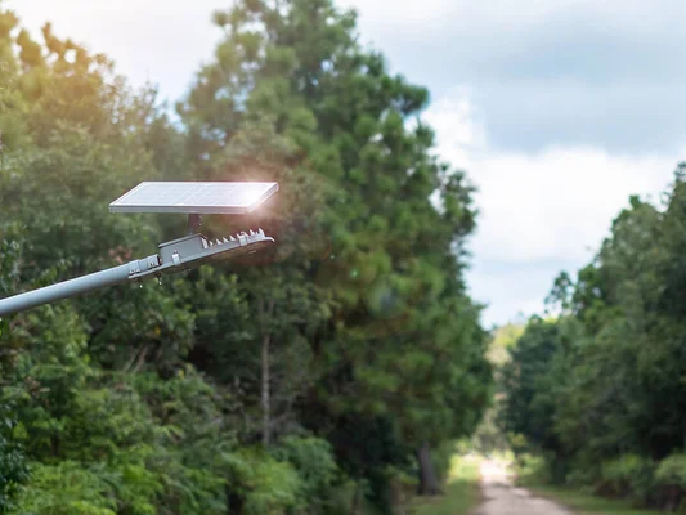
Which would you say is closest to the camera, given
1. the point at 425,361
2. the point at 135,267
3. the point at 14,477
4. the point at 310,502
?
the point at 135,267

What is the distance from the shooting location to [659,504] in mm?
47962

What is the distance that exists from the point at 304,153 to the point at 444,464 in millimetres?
46476

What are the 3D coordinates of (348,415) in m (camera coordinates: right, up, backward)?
(0.17, -5.26, -37.32)

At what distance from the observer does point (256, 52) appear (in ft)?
121

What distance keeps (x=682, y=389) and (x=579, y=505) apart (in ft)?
57.7

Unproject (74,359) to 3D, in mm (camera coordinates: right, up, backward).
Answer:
(-4170, -1586, -17308)

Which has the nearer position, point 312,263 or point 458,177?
point 312,263

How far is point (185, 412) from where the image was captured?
906 inches

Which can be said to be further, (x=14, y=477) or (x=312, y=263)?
(x=312, y=263)

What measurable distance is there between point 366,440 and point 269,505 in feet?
44.5

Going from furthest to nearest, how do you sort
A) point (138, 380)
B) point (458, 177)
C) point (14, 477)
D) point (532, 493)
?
1. point (532, 493)
2. point (458, 177)
3. point (138, 380)
4. point (14, 477)

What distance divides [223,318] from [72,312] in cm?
1017

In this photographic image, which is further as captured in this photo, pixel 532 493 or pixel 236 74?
pixel 532 493

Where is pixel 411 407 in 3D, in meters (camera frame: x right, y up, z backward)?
(2.27, -4.99, -37.24)

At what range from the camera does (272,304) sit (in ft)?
98.6

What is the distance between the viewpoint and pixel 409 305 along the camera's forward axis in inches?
1441

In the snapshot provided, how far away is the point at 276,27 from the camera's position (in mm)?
38013

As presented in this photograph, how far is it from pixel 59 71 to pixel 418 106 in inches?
533

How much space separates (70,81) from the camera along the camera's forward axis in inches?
1132

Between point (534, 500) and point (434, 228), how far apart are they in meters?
23.9

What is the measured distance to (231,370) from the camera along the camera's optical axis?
1208 inches

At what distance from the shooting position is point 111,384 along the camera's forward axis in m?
21.4
